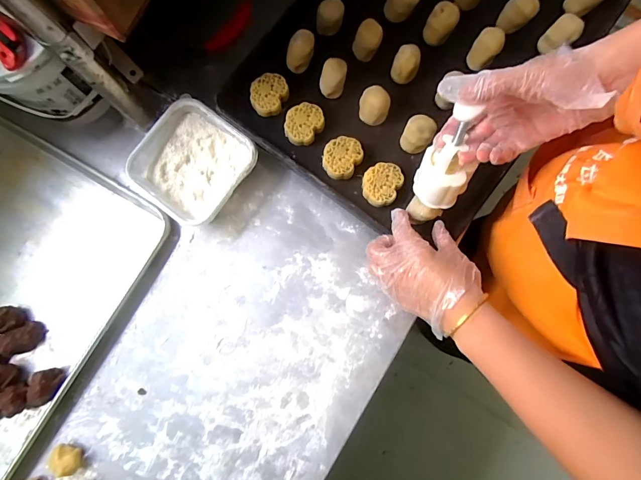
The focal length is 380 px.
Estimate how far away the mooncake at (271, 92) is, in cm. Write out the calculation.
Endpoints: (269, 72), (269, 117)
Actual size ≈ 6.7 cm
Apparent size = 117 − 72 = 45 px
Depth = focal length × actual size ÷ apparent size = 380 × 6.7 ÷ 45 = 56.6 cm
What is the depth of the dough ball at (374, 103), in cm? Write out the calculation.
Endpoints: (374, 85), (374, 126)
Actual size ≈ 5.9 cm
Apparent size = 126 − 85 = 41 px
Depth = focal length × actual size ÷ apparent size = 380 × 5.9 ÷ 41 = 54.7 cm
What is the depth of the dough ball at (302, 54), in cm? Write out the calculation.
Endpoints: (306, 29), (294, 73)
Actual size ≈ 6.7 cm
Apparent size = √((306 − 294)² + (73 − 29)²) = 46 px
Depth = focal length × actual size ÷ apparent size = 380 × 6.7 ÷ 46 = 55.3 cm
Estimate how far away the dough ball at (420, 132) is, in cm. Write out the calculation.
Endpoints: (426, 115), (408, 153)
Actual size ≈ 5.9 cm
Apparent size = √((426 − 408)² + (153 − 115)²) = 42 px
Depth = focal length × actual size ÷ apparent size = 380 × 5.9 ÷ 42 = 53.4 cm
